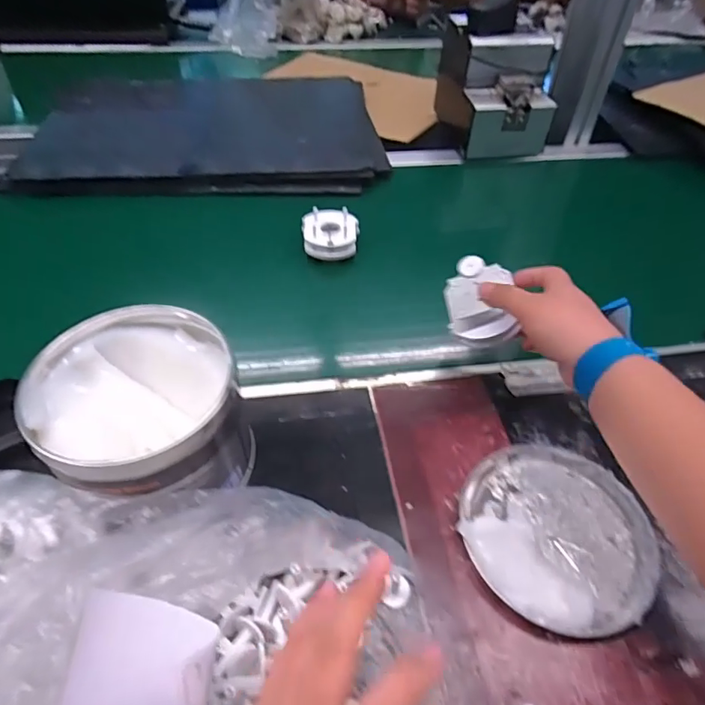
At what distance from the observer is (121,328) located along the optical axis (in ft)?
1.17

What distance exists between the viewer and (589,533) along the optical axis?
13.98 inches

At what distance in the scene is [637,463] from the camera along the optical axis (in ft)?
1.01

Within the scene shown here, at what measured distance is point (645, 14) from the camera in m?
1.27

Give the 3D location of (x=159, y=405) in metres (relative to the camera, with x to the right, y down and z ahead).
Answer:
(-0.140, 0.038, 0.361)

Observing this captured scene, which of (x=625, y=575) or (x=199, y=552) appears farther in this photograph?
(x=625, y=575)

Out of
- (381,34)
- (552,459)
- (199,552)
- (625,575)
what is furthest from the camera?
(381,34)

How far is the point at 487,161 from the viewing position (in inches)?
29.92

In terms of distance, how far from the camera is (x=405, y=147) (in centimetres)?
76.5

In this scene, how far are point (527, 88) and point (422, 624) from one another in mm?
696

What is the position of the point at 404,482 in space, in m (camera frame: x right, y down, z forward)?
(0.040, 0.098, 0.376)

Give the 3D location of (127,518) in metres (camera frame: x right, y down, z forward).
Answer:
(-0.132, 0.098, 0.295)

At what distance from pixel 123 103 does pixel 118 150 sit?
171mm

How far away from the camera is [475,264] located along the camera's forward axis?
0.43 meters

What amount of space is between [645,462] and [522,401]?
136 millimetres

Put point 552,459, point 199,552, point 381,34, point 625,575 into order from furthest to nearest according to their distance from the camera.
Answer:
point 381,34 > point 552,459 > point 625,575 > point 199,552

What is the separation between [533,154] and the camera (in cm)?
76.8

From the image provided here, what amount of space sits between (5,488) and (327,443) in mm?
215

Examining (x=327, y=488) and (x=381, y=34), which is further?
(x=381, y=34)

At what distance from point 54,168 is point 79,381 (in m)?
0.46

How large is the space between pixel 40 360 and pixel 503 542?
321 mm

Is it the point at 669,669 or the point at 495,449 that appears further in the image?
the point at 495,449

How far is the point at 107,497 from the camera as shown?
0.29m
